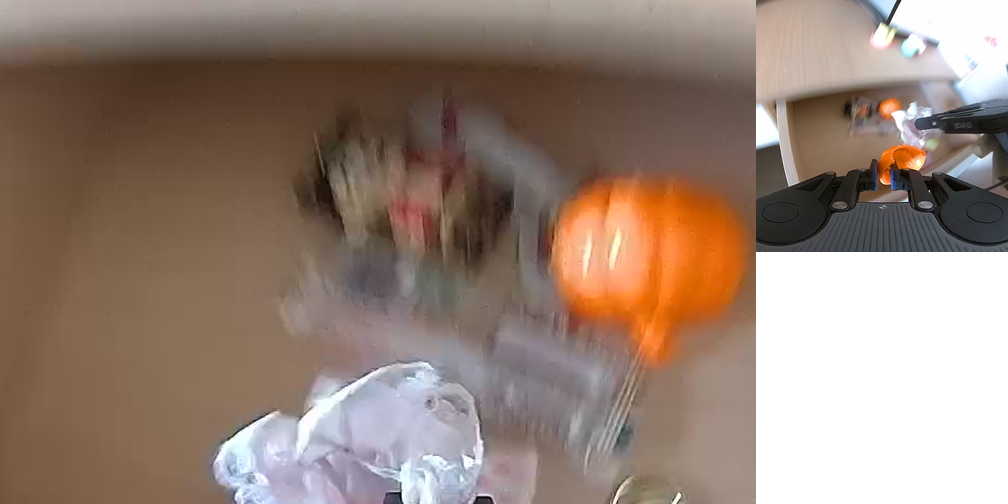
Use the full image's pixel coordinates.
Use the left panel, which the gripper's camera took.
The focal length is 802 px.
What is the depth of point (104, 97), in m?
0.31
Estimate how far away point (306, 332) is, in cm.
26.5
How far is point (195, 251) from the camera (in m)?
0.28
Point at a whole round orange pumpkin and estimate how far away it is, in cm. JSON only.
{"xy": [650, 254], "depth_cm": 22.0}
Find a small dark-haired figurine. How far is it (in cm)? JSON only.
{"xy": [398, 192], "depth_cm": 27.0}
